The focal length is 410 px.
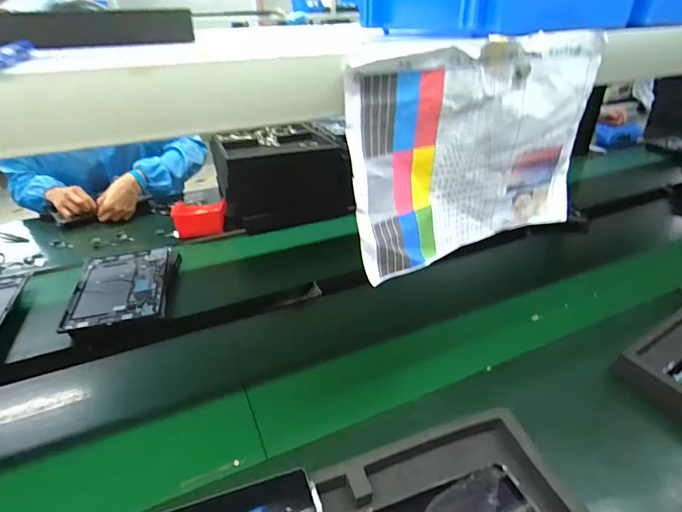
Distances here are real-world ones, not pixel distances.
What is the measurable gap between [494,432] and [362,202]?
36.0cm

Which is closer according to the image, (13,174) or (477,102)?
(477,102)

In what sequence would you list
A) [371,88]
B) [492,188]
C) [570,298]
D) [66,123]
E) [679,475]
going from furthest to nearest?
[570,298] → [679,475] → [492,188] → [371,88] → [66,123]

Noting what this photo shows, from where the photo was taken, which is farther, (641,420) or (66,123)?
(641,420)

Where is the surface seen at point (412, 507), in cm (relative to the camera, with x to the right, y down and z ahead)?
(8.3, 28.9, 46.9)

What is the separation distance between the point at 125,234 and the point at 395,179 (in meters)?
0.916

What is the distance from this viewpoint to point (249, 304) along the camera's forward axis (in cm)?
87.4

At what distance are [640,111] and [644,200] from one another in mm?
1597

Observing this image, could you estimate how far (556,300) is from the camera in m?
0.812

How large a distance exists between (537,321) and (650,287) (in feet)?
1.048

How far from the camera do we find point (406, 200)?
15.95 inches

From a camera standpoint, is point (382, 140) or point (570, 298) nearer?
point (382, 140)

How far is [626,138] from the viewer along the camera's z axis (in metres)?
1.651

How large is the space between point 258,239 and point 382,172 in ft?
2.301

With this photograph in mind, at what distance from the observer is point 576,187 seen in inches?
66.56

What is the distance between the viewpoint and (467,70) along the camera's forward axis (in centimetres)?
35.9

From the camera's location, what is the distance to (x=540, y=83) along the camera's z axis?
401 mm

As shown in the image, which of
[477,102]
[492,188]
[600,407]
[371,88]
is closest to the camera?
[371,88]

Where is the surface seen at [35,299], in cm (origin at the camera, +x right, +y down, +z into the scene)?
(-63.4, 9.0, 85.0)

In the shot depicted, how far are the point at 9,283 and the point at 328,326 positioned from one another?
0.678m

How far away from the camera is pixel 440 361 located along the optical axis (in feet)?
2.187

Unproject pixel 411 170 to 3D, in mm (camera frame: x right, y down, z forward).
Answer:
(68, -83, 394)

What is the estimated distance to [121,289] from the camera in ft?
2.748
